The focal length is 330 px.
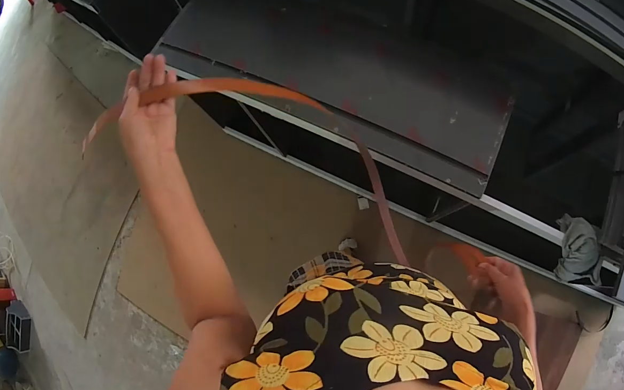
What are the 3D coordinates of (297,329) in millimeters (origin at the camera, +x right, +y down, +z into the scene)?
(-16, 110, 260)

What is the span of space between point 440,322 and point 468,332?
2.8cm

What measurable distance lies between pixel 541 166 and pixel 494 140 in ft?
2.333

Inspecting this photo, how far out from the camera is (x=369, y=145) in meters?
0.707

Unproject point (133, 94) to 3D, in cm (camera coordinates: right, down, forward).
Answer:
(-22.6, -11.6, 35.1)

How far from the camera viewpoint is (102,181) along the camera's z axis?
4.689ft

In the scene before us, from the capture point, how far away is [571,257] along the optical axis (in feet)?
1.917

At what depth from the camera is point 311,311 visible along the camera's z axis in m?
0.273

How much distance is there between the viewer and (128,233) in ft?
4.713

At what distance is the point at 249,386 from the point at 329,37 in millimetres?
808

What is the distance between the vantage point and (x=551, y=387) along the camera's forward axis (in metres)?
0.972

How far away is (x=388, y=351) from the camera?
22.9cm

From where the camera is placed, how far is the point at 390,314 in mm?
267

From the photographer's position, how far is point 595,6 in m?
0.452

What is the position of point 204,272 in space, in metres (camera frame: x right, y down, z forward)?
(-0.128, 0.088, 0.366)
